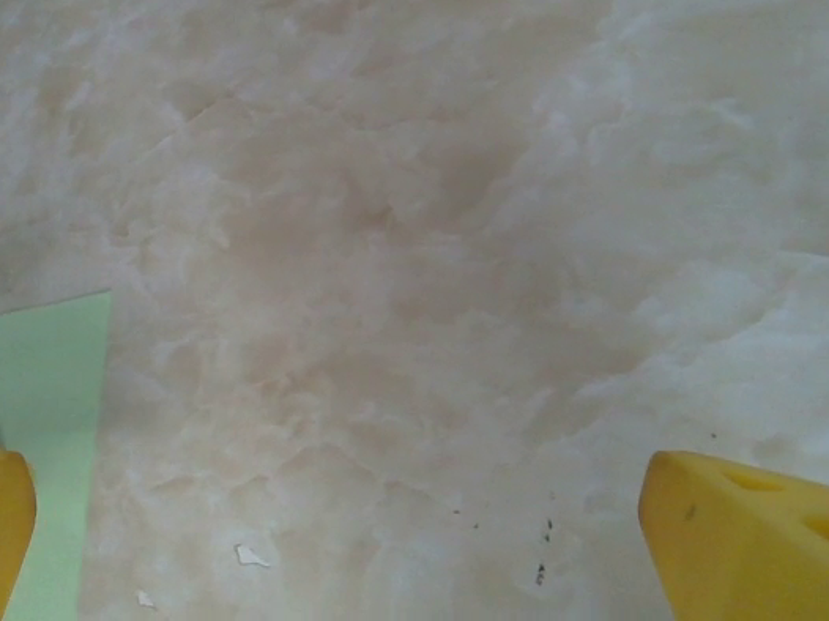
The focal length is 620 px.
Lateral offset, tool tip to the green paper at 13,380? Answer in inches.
Left by 7.0 in
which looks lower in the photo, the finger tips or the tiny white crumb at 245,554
The tiny white crumb at 245,554
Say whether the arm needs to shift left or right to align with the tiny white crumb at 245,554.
Left
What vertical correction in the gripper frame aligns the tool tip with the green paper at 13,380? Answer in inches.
Down by 5.5 in
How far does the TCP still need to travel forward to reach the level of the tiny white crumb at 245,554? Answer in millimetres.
104 mm
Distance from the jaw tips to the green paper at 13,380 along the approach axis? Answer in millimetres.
206 mm
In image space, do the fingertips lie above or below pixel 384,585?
Above
